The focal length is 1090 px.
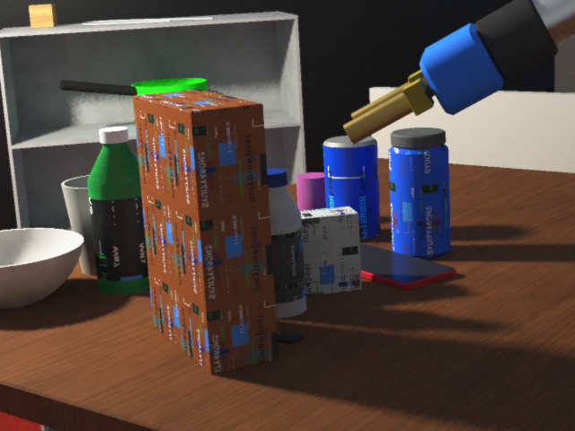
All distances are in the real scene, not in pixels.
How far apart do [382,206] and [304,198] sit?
0.490 feet

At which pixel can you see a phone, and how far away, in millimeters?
(401,268), 1167 millimeters

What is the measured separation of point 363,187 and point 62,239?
0.357m

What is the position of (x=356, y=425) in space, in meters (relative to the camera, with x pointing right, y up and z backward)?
(0.051, -0.155, -0.803)

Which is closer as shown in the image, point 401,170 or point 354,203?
point 401,170

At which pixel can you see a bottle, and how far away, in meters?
(118,216), 1.144 meters

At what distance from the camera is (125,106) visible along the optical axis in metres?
2.573

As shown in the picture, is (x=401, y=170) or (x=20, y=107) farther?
(x=20, y=107)

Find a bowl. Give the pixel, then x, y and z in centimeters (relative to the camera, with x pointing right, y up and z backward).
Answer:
(11, 278), at (-27.5, -6.3, -109.2)

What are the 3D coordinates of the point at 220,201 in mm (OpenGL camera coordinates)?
(-55, 11, -894)

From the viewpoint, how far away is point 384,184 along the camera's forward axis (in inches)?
64.80

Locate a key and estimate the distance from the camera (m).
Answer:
[289,337], 0.990 m

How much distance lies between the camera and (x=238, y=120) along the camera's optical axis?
888 millimetres

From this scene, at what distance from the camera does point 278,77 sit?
2.622 m

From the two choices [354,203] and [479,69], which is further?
[354,203]

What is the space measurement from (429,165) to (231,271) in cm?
36.7

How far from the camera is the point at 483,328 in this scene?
0.992 meters

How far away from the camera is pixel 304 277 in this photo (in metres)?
1.067

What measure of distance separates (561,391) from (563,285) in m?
0.279

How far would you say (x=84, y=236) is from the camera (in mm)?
1227

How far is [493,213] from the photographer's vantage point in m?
1.425
